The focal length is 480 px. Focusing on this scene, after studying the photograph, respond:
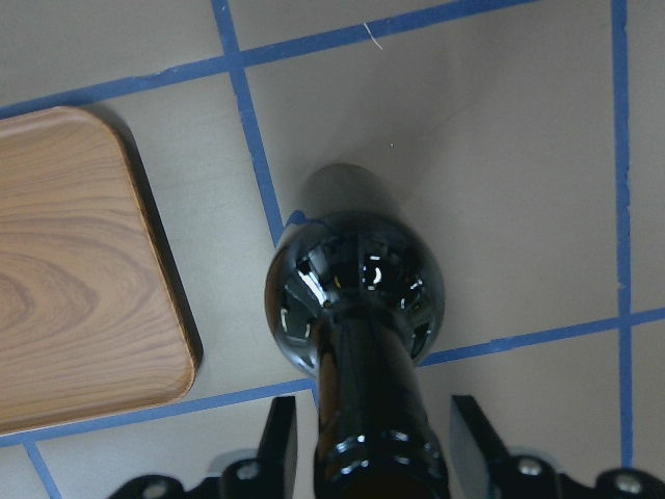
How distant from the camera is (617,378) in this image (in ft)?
1.250

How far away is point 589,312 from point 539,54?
0.625 feet

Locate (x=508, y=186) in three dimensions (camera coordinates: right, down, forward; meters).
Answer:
(0.117, -0.042, 0.328)

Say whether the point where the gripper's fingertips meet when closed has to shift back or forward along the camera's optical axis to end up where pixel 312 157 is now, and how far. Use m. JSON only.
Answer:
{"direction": "forward", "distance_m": 0.159}

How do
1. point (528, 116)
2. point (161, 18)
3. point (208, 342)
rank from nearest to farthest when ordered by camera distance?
point (161, 18) → point (528, 116) → point (208, 342)

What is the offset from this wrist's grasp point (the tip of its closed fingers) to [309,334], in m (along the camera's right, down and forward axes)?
(-0.022, -0.027, 0.016)

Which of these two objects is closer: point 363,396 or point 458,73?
point 363,396

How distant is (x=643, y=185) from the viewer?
0.329m

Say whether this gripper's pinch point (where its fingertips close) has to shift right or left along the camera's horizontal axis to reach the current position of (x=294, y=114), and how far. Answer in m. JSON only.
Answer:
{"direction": "left", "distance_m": 0.039}

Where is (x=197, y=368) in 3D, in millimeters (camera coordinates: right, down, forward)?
(-107, 92, 369)

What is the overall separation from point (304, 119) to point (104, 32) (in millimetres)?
132

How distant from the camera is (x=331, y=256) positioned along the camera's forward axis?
0.180m

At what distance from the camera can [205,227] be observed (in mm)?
334

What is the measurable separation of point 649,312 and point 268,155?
30.6cm

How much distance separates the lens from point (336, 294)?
173 mm

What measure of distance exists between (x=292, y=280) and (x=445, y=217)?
180 mm

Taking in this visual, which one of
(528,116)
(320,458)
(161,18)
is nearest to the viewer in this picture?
(320,458)

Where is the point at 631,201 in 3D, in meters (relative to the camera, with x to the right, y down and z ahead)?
(0.204, -0.033, 0.333)

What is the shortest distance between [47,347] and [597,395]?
43.1cm

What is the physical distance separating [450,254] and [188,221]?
0.607 feet

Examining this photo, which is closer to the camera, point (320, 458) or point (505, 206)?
point (320, 458)

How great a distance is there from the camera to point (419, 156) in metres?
0.320

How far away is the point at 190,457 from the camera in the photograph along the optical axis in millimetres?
398

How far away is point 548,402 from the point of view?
0.387 meters

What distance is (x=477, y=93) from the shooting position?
0.308m

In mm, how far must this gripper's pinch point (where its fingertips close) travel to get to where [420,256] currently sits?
66
